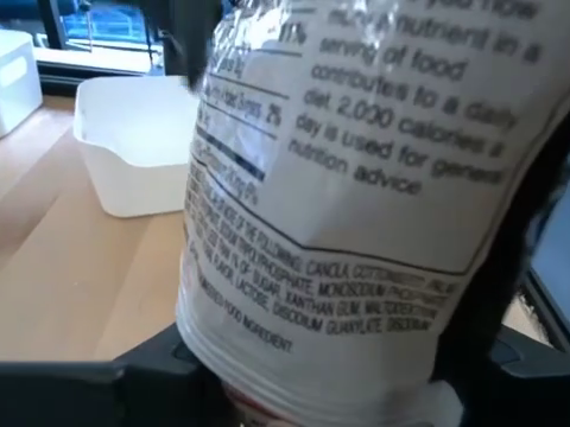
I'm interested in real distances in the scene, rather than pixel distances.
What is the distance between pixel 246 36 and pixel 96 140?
382 millimetres

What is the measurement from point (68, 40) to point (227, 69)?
2.468m

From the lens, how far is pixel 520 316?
315mm

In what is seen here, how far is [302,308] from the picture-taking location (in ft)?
0.184

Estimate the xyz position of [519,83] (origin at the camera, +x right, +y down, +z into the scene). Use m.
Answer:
(0.028, -0.015, 0.045)

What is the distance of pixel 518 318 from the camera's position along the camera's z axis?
1.023 ft

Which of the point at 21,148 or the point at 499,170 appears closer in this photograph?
the point at 499,170

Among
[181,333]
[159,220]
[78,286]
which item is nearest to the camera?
[181,333]

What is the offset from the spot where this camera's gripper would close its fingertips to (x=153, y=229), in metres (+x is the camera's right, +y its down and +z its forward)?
(-0.129, -0.006, 0.237)

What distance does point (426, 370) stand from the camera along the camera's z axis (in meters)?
0.060

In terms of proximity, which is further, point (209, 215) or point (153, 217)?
point (153, 217)

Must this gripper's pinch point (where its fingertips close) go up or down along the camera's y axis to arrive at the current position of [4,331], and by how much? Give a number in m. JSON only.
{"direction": "down", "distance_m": 0.059}

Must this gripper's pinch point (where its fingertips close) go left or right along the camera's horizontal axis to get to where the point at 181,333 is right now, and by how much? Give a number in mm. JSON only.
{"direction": "left", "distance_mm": 29}

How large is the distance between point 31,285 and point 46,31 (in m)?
2.205

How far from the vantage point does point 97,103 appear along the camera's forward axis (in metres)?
0.388

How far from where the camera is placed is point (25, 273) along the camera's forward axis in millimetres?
292

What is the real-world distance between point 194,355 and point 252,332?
10mm

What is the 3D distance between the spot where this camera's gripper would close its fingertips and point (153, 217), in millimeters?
283

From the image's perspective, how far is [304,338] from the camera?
0.057 m

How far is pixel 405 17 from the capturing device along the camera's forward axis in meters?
0.047

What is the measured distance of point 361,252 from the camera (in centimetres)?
5.3

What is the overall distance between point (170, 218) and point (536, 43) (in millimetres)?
344

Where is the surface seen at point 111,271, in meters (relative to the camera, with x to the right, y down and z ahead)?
(-0.138, 0.046, 0.303)

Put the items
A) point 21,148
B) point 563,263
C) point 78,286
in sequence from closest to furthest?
point 78,286 → point 21,148 → point 563,263

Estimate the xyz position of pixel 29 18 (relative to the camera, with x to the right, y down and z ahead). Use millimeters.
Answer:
(-1386, -1057, 2072)

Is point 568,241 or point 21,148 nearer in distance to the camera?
point 21,148
